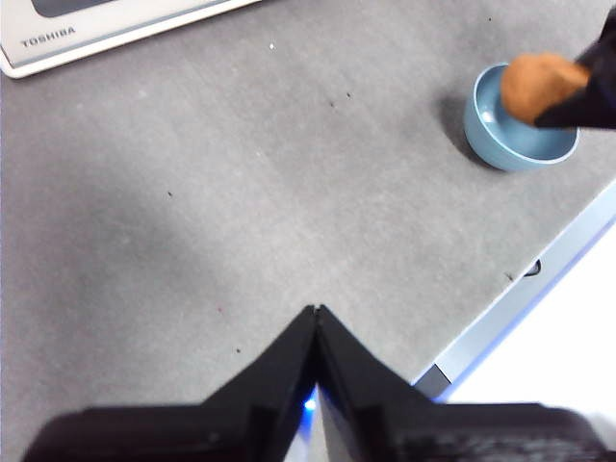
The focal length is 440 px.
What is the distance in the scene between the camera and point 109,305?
1.119 ft

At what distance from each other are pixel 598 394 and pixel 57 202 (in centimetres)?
50.6

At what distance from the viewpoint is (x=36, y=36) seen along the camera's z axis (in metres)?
0.345

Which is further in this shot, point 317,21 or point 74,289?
point 317,21

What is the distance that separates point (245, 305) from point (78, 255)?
0.138 metres

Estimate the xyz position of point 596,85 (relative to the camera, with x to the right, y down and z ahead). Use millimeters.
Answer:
(192, -100, 299)

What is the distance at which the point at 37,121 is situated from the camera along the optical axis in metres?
0.381

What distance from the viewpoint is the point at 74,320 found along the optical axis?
33.1 centimetres

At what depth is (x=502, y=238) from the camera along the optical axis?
1.466 ft

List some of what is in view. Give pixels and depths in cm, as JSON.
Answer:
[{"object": "bowl", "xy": [500, 145], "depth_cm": 43.0}, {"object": "potato", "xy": [536, 85], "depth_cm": 34.4}, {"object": "bare table", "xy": [242, 212], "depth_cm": 39.3}]

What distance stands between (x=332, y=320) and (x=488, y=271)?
1.152ft

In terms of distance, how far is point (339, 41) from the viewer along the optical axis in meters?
0.494

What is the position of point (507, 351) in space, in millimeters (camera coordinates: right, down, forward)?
(176, 110, 401)

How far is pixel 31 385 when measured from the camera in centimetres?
31.0

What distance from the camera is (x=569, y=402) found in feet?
1.298

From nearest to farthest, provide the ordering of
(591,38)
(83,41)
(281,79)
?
(83,41) → (281,79) → (591,38)

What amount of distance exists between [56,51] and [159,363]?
272mm

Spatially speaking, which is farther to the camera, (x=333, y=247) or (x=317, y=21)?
(x=317, y=21)
